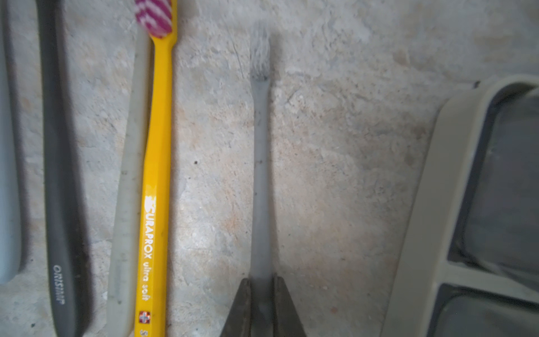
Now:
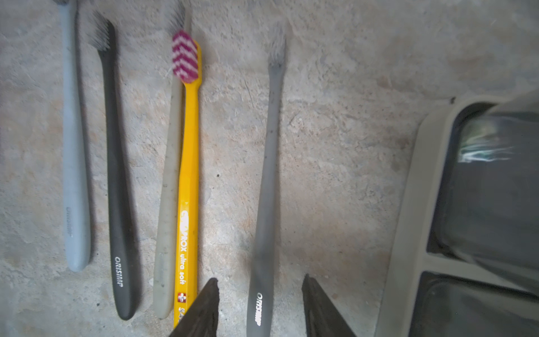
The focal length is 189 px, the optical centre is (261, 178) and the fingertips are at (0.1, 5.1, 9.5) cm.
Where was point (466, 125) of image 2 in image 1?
[501, 111]
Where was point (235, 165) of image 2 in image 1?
[219, 151]
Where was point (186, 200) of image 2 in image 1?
[152, 193]
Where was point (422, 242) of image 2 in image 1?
[442, 249]
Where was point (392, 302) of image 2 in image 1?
[401, 318]
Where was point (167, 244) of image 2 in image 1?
[126, 249]
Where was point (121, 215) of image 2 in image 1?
[63, 210]
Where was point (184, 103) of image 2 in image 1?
[152, 65]
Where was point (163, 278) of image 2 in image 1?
[120, 292]
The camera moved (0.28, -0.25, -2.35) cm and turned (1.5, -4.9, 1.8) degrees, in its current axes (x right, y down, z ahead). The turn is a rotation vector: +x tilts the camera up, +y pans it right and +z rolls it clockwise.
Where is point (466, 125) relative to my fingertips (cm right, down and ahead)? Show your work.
In image 1: (501, 111)
Lens distortion: small
Without the rotation = (501, 111) rotated by (-1.5, 4.9, -1.8) degrees = (543, 100)
Disparity in x = 543 - 466 = 77 px
Pixels from centre = 543 - 261 = 282 px
Depth = (focal length × move right - pixels from centre × move ahead) / disparity = (189 × 0.28 - 282 × (-2.35)) / 77 = (52.92 - (-662.7)) / 77 = 715.62 / 77 = 9.3 cm
Right of the camera ≈ 10.2 cm
Down from the camera ≈ -2.4 cm
Offset = (right, down, depth) - fingertips = (10.2, -2.4, 9.3) - (0.1, 5.1, 9.5) = (10.1, -7.5, -0.2) cm
If I closed now, would that point be between the fingertips? no
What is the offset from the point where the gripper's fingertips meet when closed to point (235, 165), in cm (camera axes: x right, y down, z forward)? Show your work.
In image 1: (219, 151)
Lens distortion: small
Without the rotation = (219, 151) rotated by (-1.5, 4.9, -1.8) degrees = (235, 157)
Disparity in y = 157 - 165 = -8 px, too small to triangulate
Estimated depth ≈ 12.4 cm
Right of the camera = (x - centre x) × depth / focal length = (235 - 261) × 12.4 / 189 = -1.7 cm
Down from the camera = (y - centre y) × depth / focal length = (165 - 178) × 12.4 / 189 = -0.9 cm
Offset = (right, down, depth) - fingertips = (-1.7, -0.9, 12.4) - (0.1, 5.1, 9.5) = (-1.8, -6.0, 2.9) cm
If I closed now, would that point be between the fingertips? no
